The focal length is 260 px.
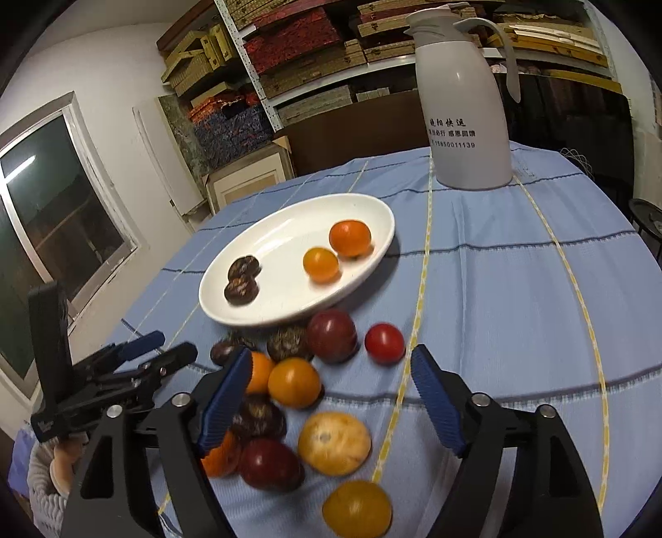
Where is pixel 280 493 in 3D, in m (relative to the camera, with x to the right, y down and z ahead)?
(-0.035, 0.141, 0.124)

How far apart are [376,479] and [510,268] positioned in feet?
0.688

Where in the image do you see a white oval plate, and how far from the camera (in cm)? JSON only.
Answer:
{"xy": [372, 215], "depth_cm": 31.6}

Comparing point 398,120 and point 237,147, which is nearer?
point 398,120

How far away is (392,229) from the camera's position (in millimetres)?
251

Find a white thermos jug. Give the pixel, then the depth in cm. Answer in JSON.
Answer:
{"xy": [467, 111], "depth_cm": 25.5}

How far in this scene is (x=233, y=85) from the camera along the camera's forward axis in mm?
1267

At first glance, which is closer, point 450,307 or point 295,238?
point 450,307

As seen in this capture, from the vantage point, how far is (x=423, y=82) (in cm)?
27.6

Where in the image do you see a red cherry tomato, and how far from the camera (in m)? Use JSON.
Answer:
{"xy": [384, 343], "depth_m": 0.171}

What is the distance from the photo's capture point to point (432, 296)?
0.213 m

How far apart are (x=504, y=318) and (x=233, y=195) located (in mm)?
1510

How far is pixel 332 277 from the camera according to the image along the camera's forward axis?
0.881ft

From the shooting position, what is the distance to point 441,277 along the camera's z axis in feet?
0.740

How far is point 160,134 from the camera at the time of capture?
3.539 feet

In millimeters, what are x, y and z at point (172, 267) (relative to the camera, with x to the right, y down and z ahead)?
(-382, -36, 521)

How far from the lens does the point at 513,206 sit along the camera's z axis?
26.5 centimetres

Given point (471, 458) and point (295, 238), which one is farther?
point (295, 238)

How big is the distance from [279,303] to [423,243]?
0.172m

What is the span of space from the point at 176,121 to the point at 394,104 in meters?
1.325
